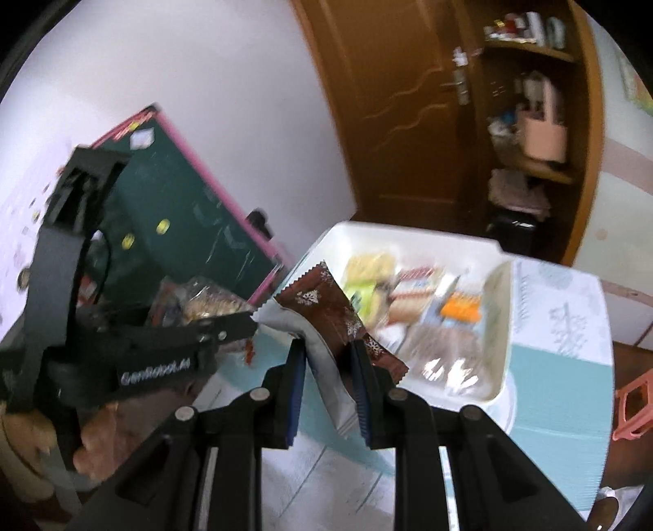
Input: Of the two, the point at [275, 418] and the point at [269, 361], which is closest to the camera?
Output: The point at [275, 418].
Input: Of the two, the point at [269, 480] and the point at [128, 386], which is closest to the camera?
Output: The point at [128, 386].
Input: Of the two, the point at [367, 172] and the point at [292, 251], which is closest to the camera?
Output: The point at [292, 251].
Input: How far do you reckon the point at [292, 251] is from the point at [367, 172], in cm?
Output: 74.8cm.
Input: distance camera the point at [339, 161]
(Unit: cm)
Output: 147.1cm.
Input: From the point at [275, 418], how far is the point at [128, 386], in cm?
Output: 5.7cm.
